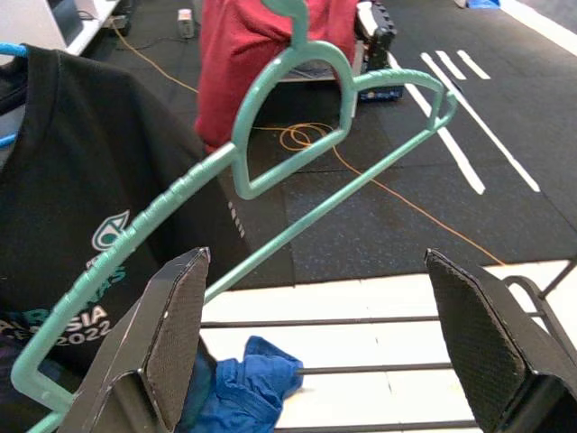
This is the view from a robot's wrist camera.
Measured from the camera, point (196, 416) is 661 mm away.
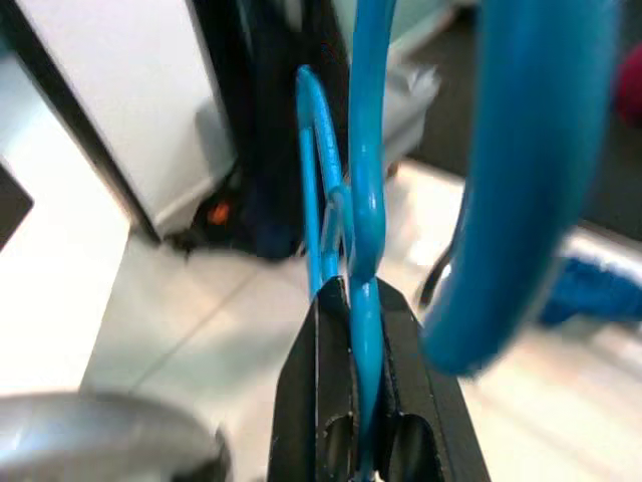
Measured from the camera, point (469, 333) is 61 mm away.
